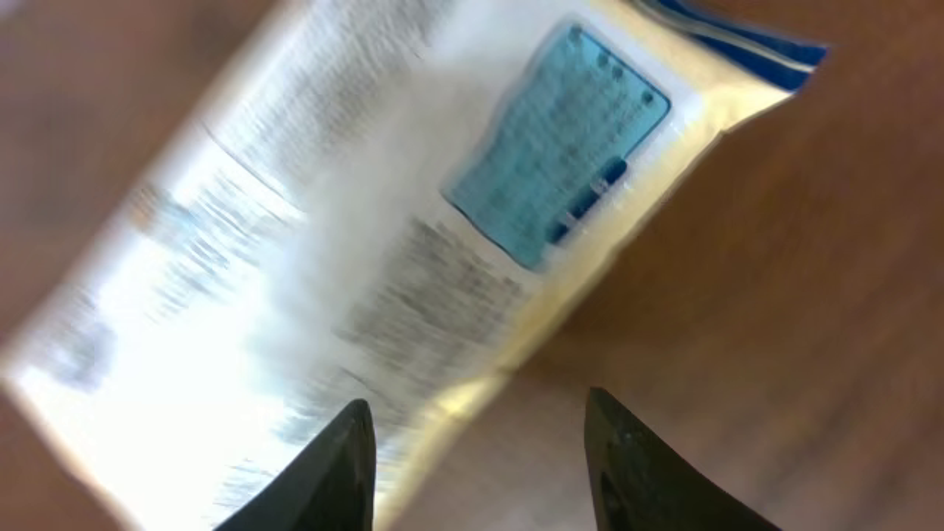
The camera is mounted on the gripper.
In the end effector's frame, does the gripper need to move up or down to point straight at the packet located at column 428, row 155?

Up.

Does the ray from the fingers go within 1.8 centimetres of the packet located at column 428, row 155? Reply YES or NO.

NO.

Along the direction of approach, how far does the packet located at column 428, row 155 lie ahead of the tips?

~9.4 centimetres.

